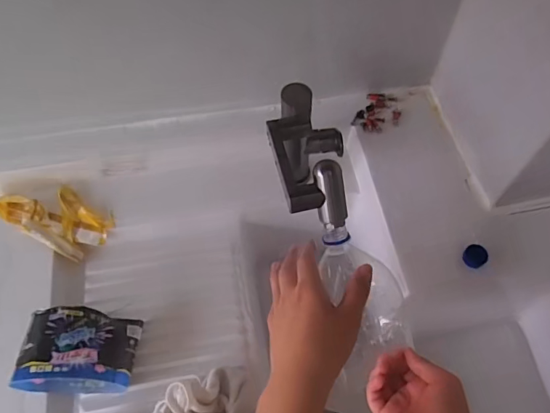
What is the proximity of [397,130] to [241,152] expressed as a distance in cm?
24.0

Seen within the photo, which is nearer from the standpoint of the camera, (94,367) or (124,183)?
(94,367)

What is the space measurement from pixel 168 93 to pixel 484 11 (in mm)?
437

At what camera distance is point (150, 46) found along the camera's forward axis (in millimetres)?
662

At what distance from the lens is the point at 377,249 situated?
62.7cm

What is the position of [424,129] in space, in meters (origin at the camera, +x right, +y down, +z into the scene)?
(0.226, -0.116, 0.684)

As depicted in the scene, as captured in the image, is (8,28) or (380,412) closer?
(380,412)

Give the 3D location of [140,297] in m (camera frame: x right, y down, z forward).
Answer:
(-0.183, 0.125, 0.628)

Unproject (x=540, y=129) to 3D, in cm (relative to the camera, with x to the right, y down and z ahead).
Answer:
(29.6, -8.5, 49.7)

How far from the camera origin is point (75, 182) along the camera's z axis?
2.260ft

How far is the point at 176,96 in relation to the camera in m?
0.694

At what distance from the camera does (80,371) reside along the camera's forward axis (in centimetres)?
51.8

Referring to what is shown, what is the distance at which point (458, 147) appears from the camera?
2.169 ft

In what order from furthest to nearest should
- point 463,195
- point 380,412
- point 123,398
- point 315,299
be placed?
point 463,195, point 123,398, point 380,412, point 315,299

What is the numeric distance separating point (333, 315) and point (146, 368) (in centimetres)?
28.7

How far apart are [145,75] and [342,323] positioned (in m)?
0.468

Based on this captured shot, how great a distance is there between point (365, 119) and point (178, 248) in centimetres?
33.8

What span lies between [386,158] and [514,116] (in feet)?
0.573

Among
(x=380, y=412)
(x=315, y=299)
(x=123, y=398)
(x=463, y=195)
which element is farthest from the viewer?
(x=463, y=195)

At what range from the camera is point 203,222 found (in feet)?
2.237

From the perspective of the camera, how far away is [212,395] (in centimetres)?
50.7

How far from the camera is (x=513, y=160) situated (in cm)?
55.2
